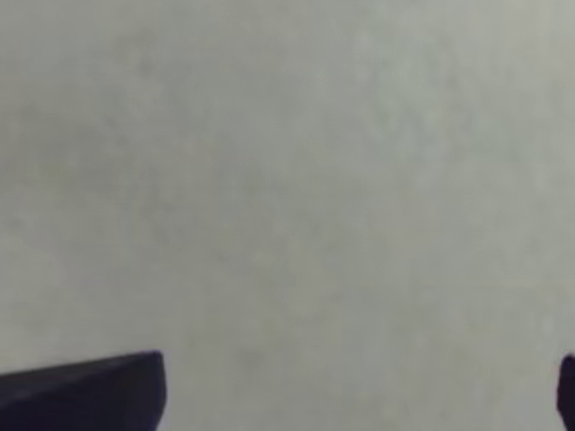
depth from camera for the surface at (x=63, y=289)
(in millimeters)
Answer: About 190 mm.
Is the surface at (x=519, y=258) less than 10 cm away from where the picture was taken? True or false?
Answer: False.
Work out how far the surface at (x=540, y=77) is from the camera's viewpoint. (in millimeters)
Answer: About 263 mm.
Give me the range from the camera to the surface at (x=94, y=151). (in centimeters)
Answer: About 19.5 cm.
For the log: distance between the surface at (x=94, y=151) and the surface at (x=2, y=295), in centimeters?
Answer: About 5.1 cm.
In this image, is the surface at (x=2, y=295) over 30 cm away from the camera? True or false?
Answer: False.
